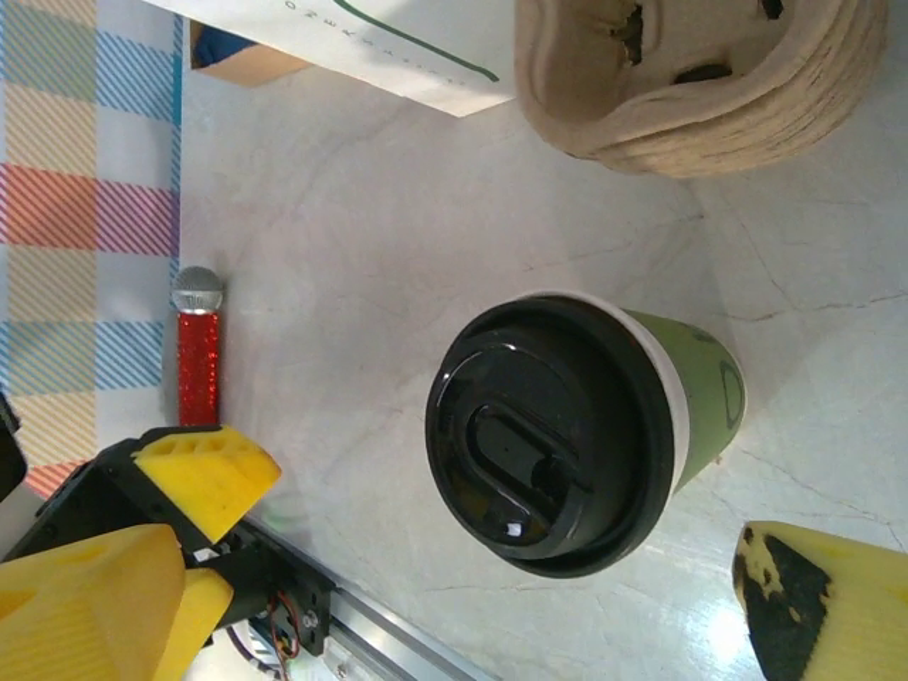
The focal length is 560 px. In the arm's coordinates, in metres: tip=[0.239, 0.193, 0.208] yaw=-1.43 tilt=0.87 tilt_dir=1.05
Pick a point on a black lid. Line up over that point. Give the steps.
Black lid: at (549, 443)
Spot straight below the gripper: (658, 474)
Offset right in the picture ≈ -0.024 m
Offset up in the picture ≈ 0.008 m
Picture right, in the arm's axes = (cos(yaw), sin(yaw)) = (cos(-1.43), sin(-1.43)) = (0.140, -0.990)
Picture up, in the arm's axes = (-sin(yaw), cos(yaw)) = (0.990, 0.140)
Move = offset right × picture right + offset up × picture up = -0.024 × (0.140, -0.990) + 0.008 × (0.990, 0.140) = (0.005, 0.025) m
Goal = tip + move = (0.239, 0.193) + (0.005, 0.025) = (0.244, 0.218) m
Length of the move = √(0.005² + 0.025²) = 0.025 m
Already lined up (within 0.02 m)? 0.025 ≥ 0.02, so no
